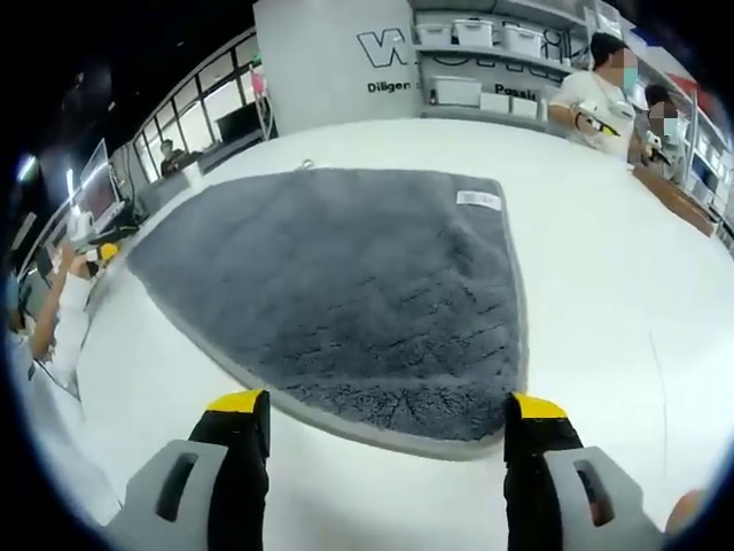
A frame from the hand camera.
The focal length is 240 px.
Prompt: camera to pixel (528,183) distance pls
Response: Approx. 29.8 centimeters

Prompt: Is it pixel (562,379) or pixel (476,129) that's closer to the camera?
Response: Pixel (562,379)

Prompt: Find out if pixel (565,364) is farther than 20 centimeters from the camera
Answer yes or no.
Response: No

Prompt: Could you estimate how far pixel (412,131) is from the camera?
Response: Approx. 58.1 centimeters

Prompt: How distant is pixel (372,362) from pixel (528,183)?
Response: Approx. 34.7 centimeters

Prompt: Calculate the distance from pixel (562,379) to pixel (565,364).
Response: Approx. 1.2 centimeters

